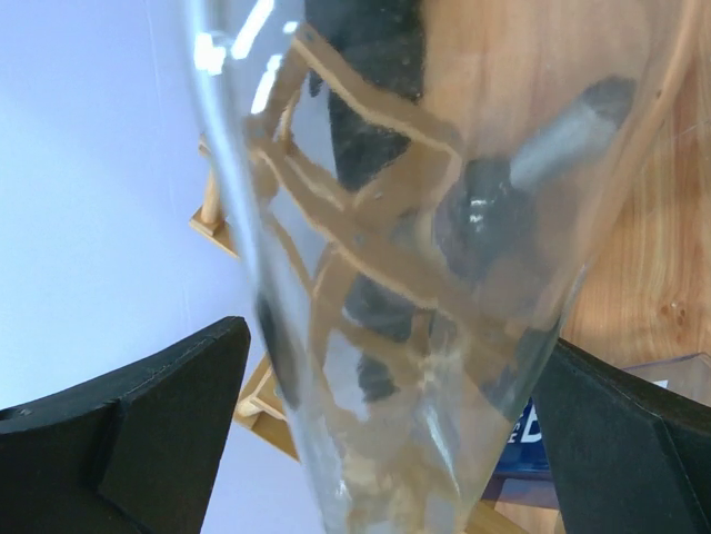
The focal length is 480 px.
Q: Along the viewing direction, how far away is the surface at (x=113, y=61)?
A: 55 centimetres
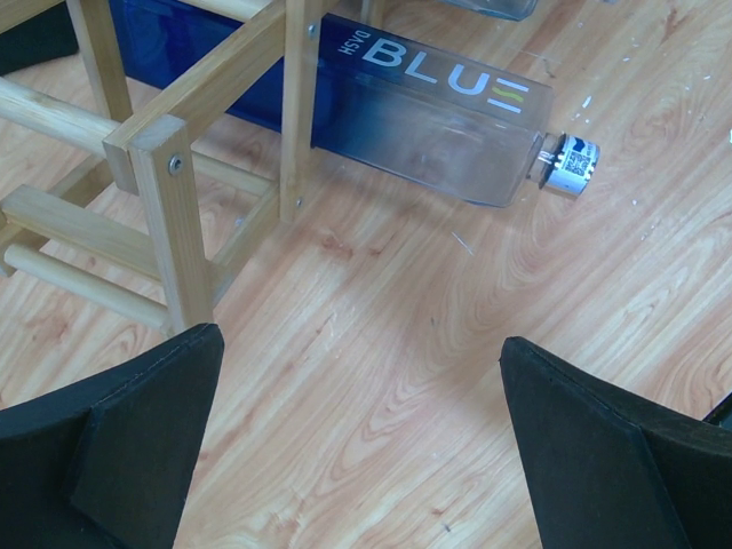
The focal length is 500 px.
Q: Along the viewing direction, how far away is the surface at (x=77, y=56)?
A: 41 centimetres
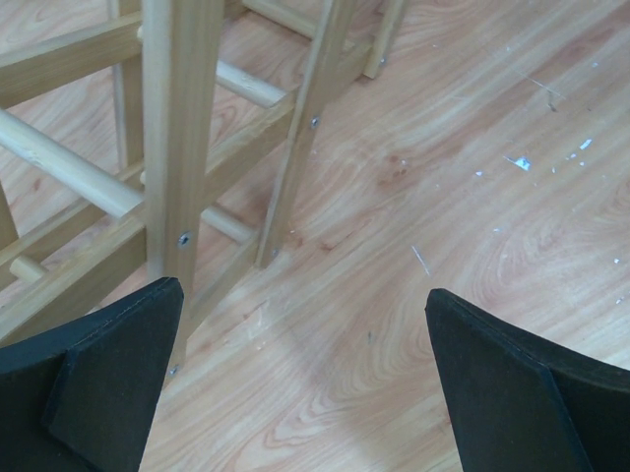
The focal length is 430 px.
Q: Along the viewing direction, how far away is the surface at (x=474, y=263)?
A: 29 centimetres
